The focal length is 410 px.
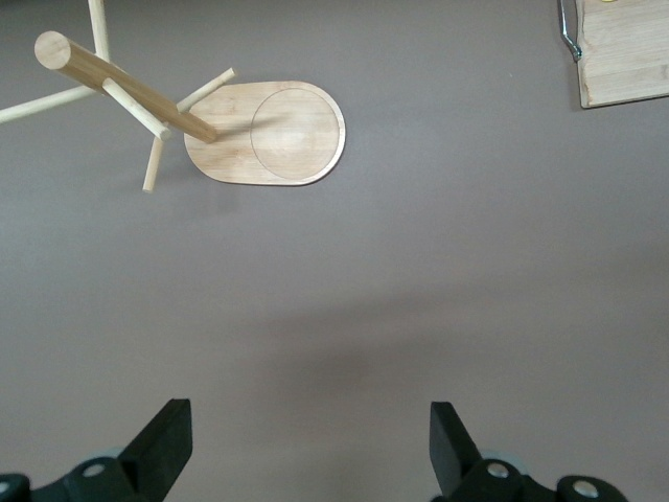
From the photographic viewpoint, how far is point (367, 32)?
528 millimetres

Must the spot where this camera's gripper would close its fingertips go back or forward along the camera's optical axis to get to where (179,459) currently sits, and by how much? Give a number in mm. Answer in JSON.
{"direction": "back", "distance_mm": 24}

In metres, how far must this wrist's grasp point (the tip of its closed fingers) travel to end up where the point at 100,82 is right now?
0.287

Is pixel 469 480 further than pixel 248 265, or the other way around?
pixel 248 265

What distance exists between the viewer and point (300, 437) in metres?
0.594

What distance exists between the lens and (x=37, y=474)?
621 mm

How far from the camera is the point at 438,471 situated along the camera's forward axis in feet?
0.438

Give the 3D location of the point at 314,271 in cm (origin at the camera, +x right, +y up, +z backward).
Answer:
(-3.3, -2.2, -56.6)

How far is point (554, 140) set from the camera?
53.0cm

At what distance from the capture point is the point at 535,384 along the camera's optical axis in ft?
1.863

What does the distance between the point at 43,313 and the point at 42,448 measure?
212 mm

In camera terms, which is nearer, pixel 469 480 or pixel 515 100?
pixel 469 480

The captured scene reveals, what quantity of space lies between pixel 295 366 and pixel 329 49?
0.437 m

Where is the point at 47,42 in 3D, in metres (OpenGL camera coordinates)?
(-0.192, 0.141, -0.266)

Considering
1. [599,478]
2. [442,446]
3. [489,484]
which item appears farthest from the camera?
[599,478]

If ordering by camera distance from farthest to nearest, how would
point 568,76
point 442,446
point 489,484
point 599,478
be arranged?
1. point 599,478
2. point 568,76
3. point 442,446
4. point 489,484

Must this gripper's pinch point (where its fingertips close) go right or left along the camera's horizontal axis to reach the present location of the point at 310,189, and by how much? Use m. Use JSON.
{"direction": "left", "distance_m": 0.026}

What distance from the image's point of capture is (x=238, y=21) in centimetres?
53.5

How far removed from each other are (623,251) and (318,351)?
43.9 centimetres

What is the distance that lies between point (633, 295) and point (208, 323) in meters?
0.593

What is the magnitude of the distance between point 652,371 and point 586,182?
0.921ft

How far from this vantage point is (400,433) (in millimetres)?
585

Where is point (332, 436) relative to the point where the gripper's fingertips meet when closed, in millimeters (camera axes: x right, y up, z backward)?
(3, -203, -427)

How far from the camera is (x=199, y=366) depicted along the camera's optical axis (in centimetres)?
59.0

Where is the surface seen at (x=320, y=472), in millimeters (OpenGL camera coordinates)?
(-26, -322, -598)

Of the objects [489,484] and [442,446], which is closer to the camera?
[489,484]

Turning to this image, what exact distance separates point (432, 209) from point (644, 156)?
284 millimetres
